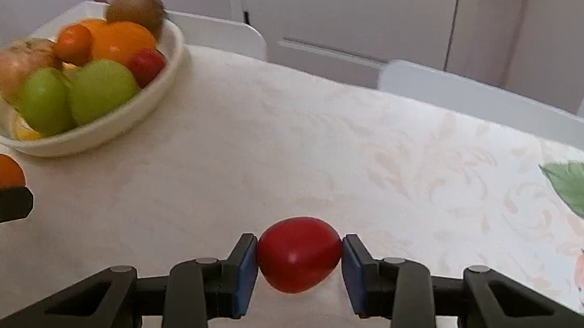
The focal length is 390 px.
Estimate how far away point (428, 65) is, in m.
1.217
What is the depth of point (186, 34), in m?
0.357
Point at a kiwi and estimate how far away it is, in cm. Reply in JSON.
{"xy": [141, 7], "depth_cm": 31.7}
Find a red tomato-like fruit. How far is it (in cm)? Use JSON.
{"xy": [298, 250], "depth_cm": 13.1}
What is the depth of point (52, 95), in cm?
25.3
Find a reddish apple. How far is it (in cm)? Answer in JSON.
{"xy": [147, 64], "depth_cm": 28.4}
